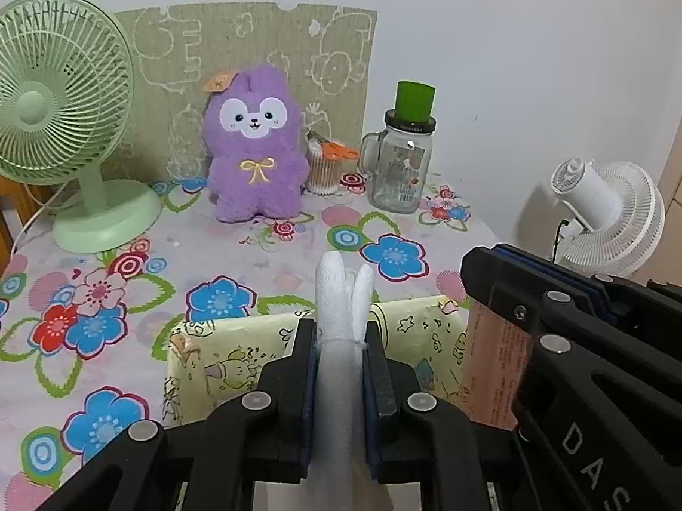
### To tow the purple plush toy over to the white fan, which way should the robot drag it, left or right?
Right.

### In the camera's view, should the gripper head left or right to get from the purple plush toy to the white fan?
Right.

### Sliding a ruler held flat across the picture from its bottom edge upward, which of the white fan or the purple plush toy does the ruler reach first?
The white fan.

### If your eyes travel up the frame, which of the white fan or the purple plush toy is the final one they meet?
The purple plush toy.

